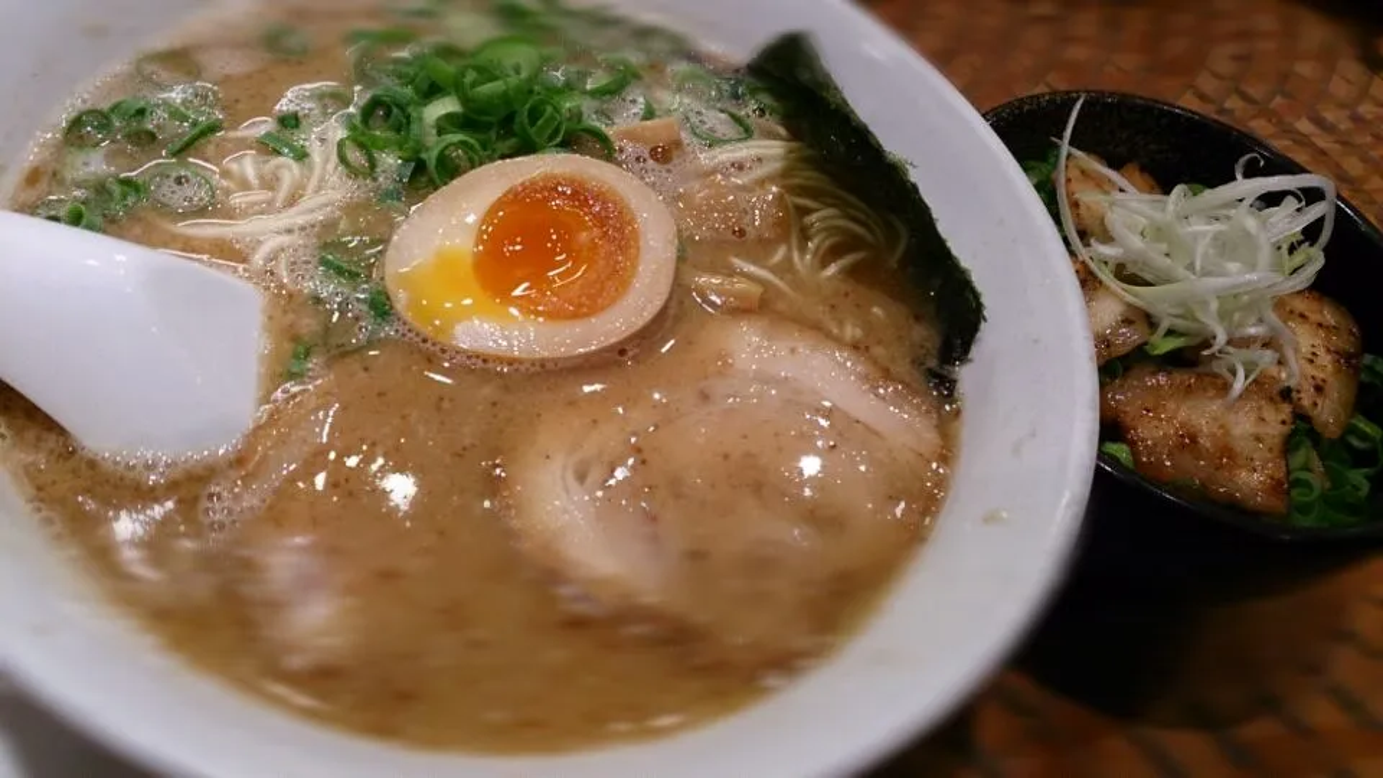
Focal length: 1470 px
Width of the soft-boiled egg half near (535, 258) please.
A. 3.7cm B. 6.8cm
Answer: A
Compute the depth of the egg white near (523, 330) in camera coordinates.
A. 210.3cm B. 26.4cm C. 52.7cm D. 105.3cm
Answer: B
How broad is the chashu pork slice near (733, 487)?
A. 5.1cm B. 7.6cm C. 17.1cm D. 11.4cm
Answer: B
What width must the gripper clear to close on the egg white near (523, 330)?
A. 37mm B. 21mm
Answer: A
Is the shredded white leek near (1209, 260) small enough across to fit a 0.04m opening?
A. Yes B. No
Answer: B
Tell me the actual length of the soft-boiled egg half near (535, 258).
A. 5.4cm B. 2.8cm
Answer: A
